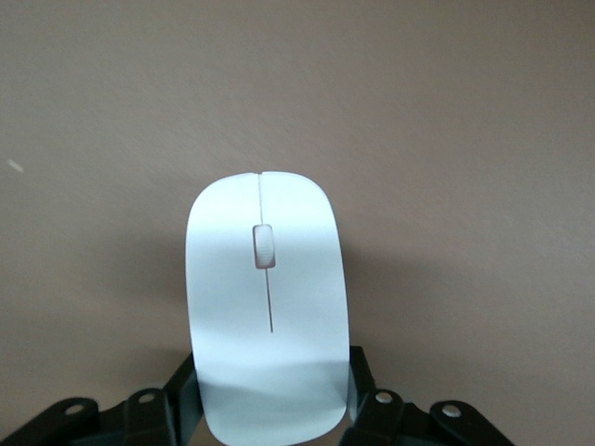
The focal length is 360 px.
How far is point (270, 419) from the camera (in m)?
0.134
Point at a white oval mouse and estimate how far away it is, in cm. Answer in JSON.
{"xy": [267, 301], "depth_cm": 13.1}
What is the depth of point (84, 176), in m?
0.170
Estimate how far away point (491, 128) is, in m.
0.192
